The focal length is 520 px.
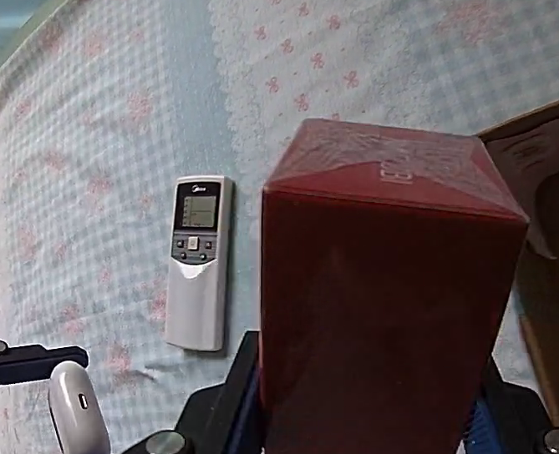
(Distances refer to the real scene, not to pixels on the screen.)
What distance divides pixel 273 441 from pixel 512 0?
36.1 centimetres

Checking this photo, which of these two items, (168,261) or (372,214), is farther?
(168,261)

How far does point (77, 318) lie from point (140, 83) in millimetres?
273

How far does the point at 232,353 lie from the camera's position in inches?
17.07

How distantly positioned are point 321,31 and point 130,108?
24.0 cm

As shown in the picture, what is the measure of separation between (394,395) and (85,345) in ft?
1.721

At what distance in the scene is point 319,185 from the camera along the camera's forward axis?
8.1 centimetres

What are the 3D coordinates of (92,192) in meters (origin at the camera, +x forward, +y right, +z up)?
(0.565, -0.217, 0.038)

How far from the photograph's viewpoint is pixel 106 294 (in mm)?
529

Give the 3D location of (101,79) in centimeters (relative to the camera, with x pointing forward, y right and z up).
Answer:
(58.7, -22.3, 17.6)

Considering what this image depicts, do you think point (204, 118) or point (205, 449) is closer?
point (205, 449)

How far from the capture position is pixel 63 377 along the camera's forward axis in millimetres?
266

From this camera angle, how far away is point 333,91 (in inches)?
16.04

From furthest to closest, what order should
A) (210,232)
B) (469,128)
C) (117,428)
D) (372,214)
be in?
(117,428) > (210,232) > (469,128) > (372,214)

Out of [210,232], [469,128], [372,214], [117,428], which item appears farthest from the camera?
[117,428]

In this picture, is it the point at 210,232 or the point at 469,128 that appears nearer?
the point at 469,128

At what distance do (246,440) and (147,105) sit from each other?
492mm

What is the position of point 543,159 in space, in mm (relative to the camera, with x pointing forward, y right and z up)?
(270, 153, 39)

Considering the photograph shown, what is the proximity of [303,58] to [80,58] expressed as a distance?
35.4 cm

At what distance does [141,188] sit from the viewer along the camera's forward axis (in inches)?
20.40

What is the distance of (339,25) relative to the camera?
411 millimetres

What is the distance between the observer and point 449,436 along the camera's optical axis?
0.093 m

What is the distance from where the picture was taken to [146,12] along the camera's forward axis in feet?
1.839
